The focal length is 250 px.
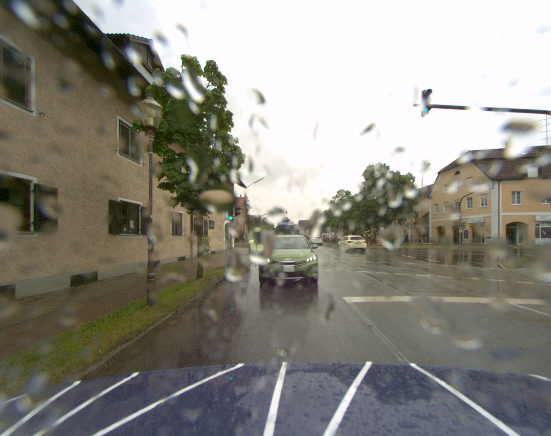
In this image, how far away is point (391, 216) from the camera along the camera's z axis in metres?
37.1

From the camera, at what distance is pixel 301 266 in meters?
7.00

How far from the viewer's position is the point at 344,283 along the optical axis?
313 inches

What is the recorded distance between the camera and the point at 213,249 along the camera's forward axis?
62.1 ft

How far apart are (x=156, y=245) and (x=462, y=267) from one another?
3889 centimetres

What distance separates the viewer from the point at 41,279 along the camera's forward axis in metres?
6.27

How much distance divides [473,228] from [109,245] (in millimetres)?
42667

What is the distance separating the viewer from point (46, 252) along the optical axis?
648 centimetres

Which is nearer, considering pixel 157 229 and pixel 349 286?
pixel 349 286

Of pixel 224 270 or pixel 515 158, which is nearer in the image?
pixel 224 270

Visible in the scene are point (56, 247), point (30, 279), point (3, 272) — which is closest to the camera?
point (3, 272)

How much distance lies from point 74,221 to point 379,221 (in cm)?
3879

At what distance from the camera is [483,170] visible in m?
30.9

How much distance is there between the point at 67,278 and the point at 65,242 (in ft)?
3.24

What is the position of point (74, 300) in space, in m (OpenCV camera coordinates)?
(-4.98, 2.06, 6.26)

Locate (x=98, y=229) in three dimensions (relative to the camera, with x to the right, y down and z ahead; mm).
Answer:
(-5615, 406, 8164)

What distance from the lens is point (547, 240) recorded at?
27.6m

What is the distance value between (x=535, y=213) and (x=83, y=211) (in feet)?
136

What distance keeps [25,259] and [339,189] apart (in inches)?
2795

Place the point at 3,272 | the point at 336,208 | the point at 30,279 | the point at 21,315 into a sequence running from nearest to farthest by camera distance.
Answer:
the point at 21,315
the point at 3,272
the point at 30,279
the point at 336,208

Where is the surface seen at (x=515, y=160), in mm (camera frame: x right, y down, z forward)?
(31075, -7321, 31476)

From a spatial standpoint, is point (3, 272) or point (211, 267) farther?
point (211, 267)

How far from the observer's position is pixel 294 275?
22.1 ft
